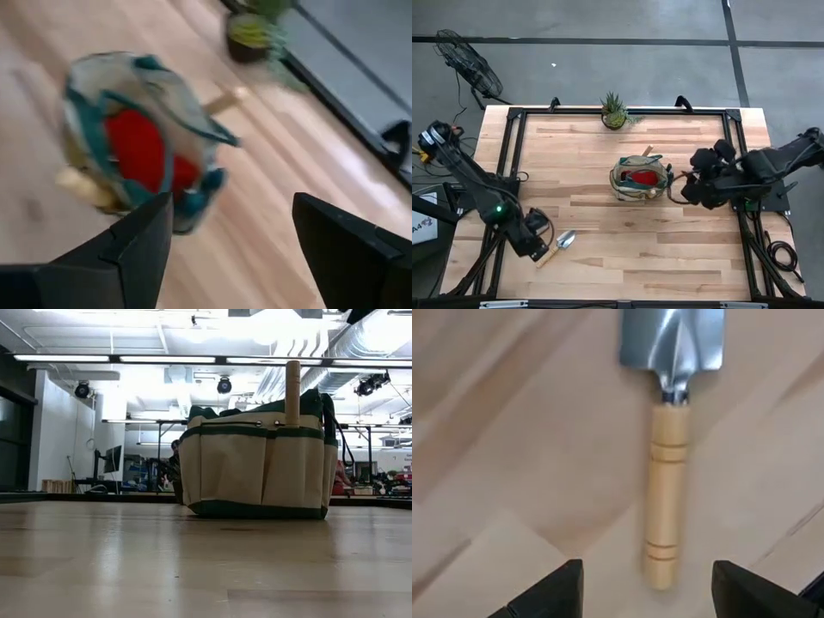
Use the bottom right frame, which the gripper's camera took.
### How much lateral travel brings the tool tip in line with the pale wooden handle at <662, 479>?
Right: 1.3 centimeters

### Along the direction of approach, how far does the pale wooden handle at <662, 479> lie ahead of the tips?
7.1 centimeters

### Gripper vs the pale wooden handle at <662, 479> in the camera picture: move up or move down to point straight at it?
Up

